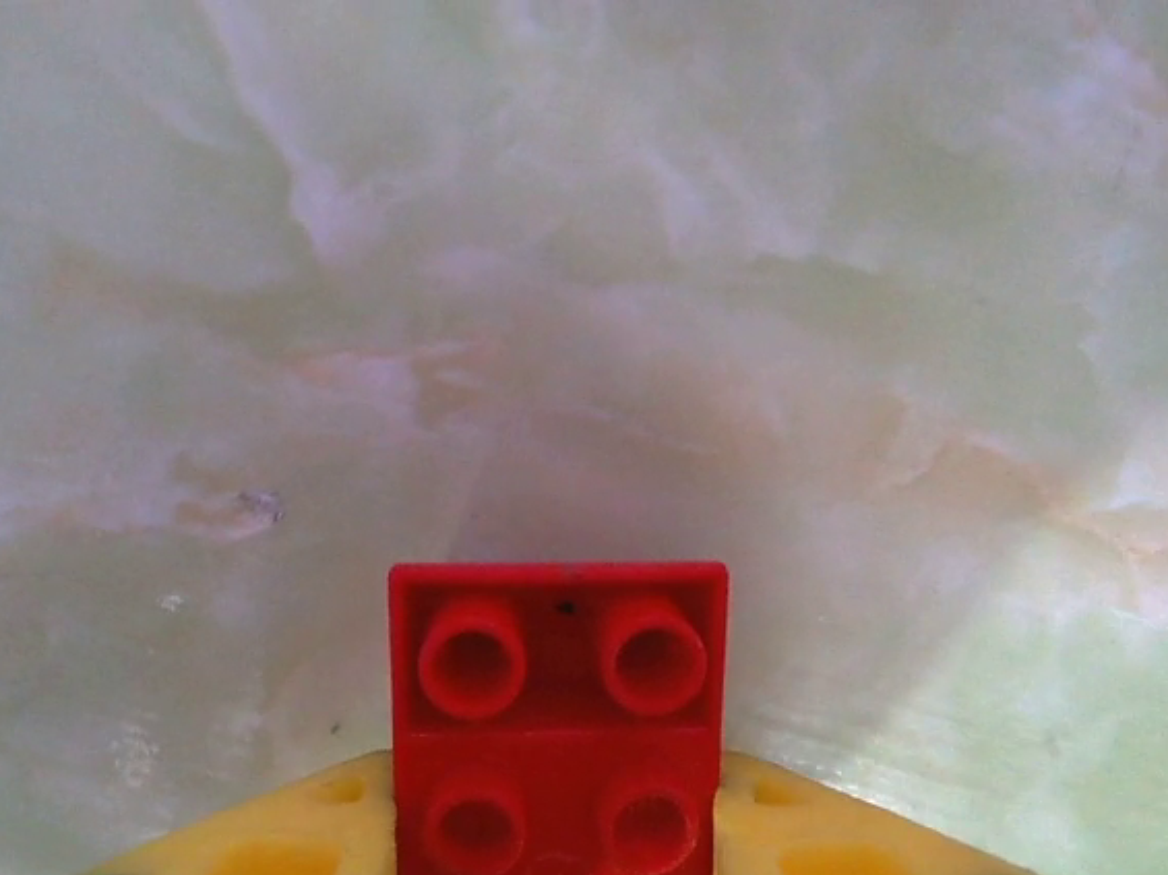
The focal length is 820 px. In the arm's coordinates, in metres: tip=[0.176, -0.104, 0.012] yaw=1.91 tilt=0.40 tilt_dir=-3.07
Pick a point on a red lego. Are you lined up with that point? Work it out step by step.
Red lego: at (559, 725)
Going straight down, the gripper lands at: (553, 749)
Error right in the picture ~ -0.002 m
Error up in the picture ~ 0.010 m
Picture right, in the arm's axes = (cos(yaw), sin(yaw)) = (cos(1.91), sin(1.91)) = (-0.333, 0.943)
Picture up, in the arm's axes = (-sin(yaw), cos(yaw)) = (-0.943, -0.333)
Move = error right * picture right + error up * picture up = -0.002 * (-0.333, 0.943) + 0.010 * (-0.943, -0.333) = (-0.009, -0.005) m
Goal = tip + move = (0.176, -0.104) + (-0.009, -0.005) = (0.167, -0.109) m
Distance to move = sqrt((-0.009)**2 + (-0.005)**2) = 0.010 m
Lined up (within 0.02 m)? 0.010 < 0.02, so yes
